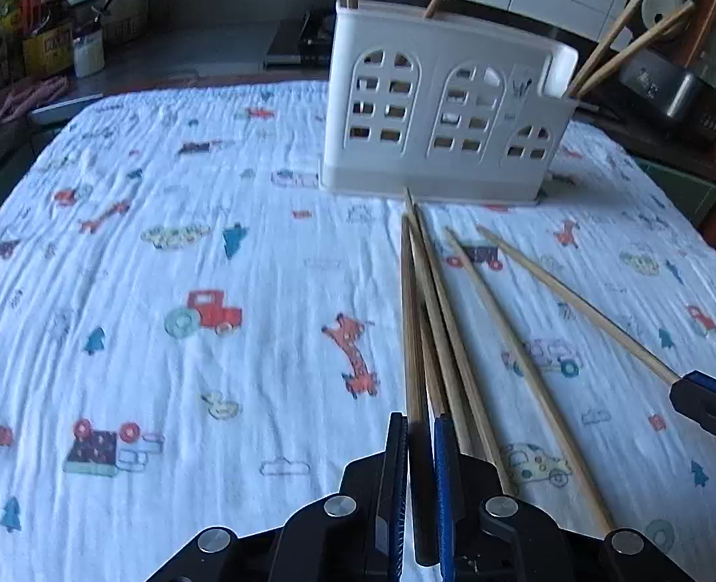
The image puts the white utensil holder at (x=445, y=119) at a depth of 27.1cm.
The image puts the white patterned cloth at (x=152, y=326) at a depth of 21.0cm.
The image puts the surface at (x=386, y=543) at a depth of 6.5cm.
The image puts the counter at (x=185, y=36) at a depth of 74.7cm.
